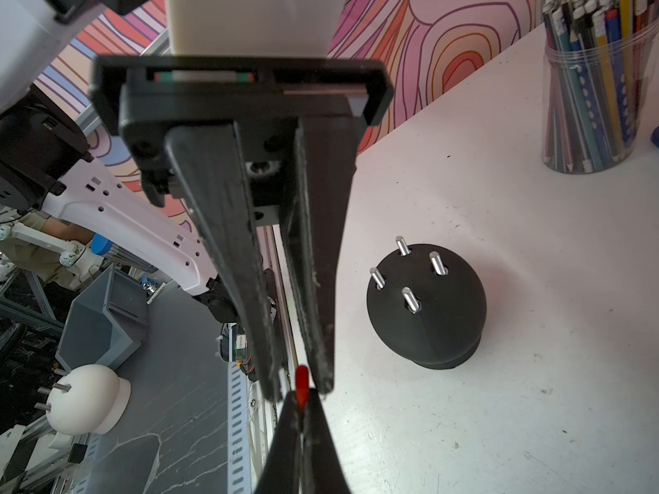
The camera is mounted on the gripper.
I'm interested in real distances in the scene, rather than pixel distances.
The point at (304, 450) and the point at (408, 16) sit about seventy centimetres from each other.
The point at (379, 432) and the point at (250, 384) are twenty-one centimetres apart.
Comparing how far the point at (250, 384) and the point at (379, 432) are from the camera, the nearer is the point at (379, 432).
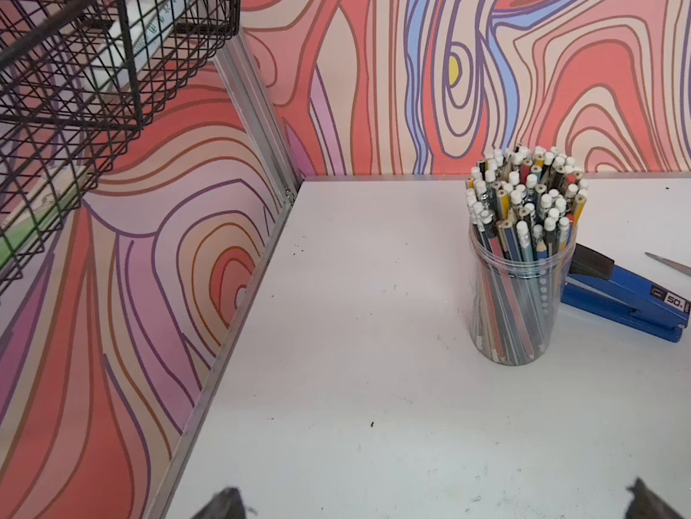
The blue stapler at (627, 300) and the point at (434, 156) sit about thirty-four centimetres from each other.
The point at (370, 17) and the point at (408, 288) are thirty centimetres apart.
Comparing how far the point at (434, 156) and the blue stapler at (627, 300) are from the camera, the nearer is the blue stapler at (627, 300).
